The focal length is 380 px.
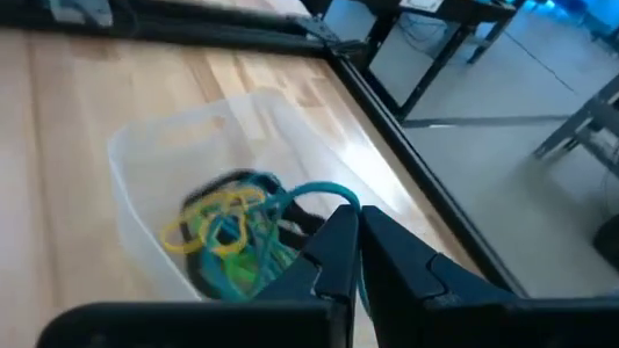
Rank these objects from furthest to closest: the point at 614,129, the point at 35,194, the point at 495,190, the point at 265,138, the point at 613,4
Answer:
the point at 613,4 > the point at 614,129 > the point at 495,190 > the point at 265,138 > the point at 35,194

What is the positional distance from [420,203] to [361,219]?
34.1 centimetres

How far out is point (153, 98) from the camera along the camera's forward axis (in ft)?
1.20

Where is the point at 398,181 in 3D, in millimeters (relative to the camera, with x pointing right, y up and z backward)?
(103, -8, -429)

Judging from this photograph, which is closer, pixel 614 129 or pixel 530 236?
pixel 530 236

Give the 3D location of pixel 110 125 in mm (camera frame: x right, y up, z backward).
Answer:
(-166, 41, -324)

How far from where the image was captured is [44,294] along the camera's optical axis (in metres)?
0.23

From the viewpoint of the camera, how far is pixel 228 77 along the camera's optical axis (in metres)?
0.43

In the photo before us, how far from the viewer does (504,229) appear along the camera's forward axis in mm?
1930

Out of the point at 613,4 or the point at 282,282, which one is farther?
the point at 613,4

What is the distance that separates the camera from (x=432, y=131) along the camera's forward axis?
2.31 m

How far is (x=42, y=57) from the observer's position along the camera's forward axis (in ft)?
1.13

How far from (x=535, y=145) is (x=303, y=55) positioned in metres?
2.84

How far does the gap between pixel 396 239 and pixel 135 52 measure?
1.308 feet

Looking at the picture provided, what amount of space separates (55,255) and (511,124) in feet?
10.37

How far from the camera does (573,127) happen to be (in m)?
2.55

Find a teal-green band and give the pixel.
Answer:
(316, 187)

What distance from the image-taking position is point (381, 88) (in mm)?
1862
